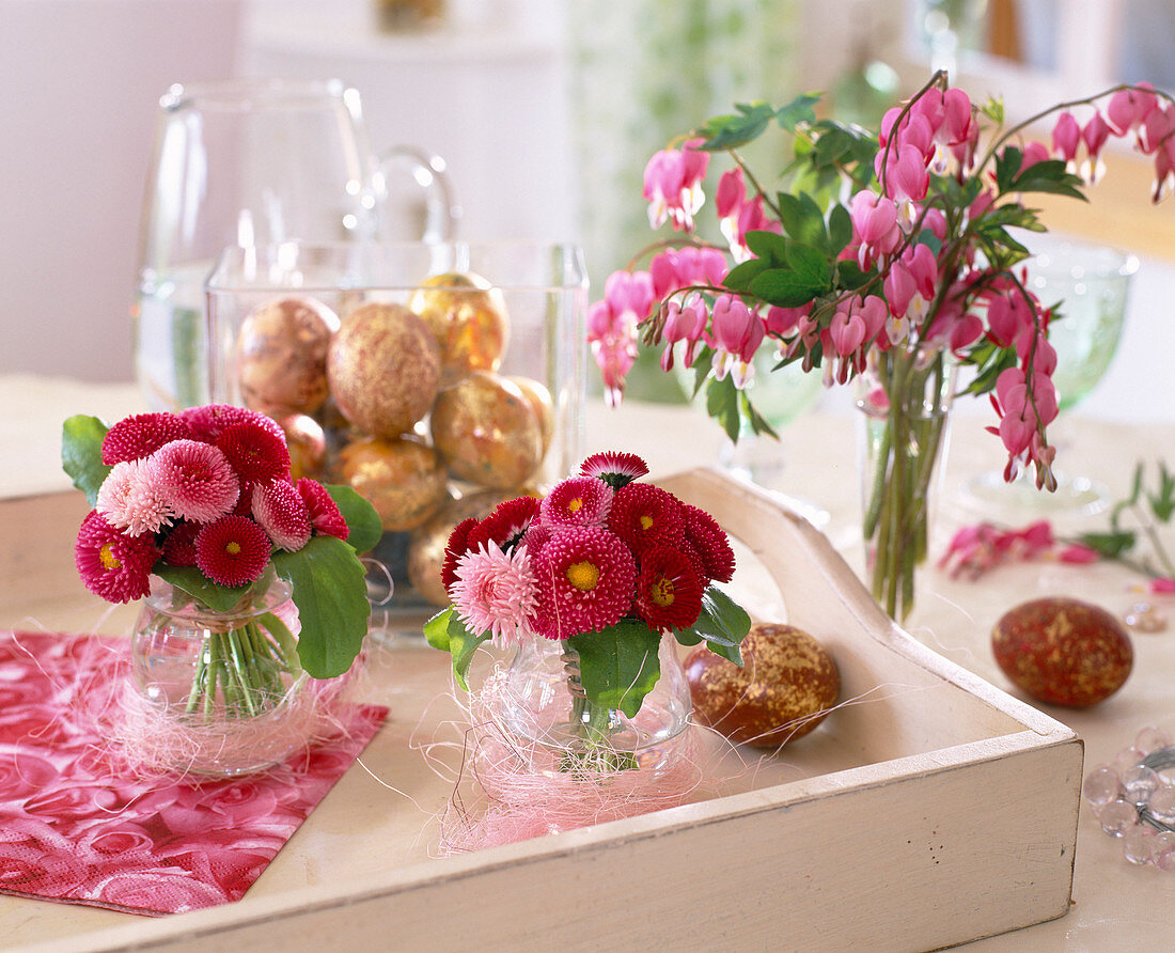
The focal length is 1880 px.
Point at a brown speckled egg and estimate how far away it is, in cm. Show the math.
Pixel: (765, 686)
Endpoints: (692, 697), (839, 675)
Apparent size = √((839 − 692)² + (697 − 675)²) = 149 px
Real size ≈ 5.7 cm
Depth = focal length × real size ÷ apparent size = 1880 × 5.7 ÷ 149 = 71.9 cm
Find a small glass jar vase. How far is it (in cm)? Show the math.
Pixel: (216, 682)
Endpoints: (174, 768), (270, 568)
Apparent size = √((270 − 174)² + (768 − 568)²) = 222 px
Real size ≈ 8.3 cm
Depth = focal length × real size ÷ apparent size = 1880 × 8.3 ÷ 222 = 70.3 cm
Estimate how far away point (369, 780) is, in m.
0.710
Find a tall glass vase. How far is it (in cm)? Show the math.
Pixel: (902, 466)
Endpoints: (892, 615), (908, 355)
Apparent size = √((908 − 892)² + (615 − 355)²) = 260 px
Real size ≈ 11.3 cm
Depth = focal length × real size ÷ apparent size = 1880 × 11.3 ÷ 260 = 81.7 cm
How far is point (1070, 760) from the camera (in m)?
0.629
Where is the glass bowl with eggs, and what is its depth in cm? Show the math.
Pixel: (410, 383)
Endpoints: (206, 283), (576, 463)
Apparent size = √((576 − 206)² + (463 − 283)²) = 411 px
Real size ≈ 18.1 cm
Depth = focal length × real size ÷ apparent size = 1880 × 18.1 ÷ 411 = 82.8 cm
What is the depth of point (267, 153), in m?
1.015
